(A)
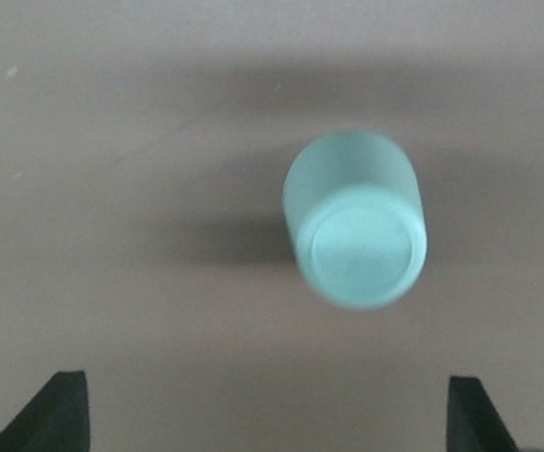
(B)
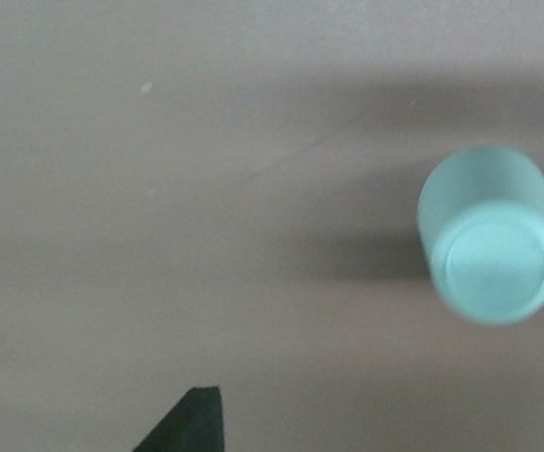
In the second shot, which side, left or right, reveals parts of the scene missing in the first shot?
Left.
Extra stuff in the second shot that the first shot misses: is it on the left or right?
Left.
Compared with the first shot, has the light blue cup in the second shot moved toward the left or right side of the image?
Right.
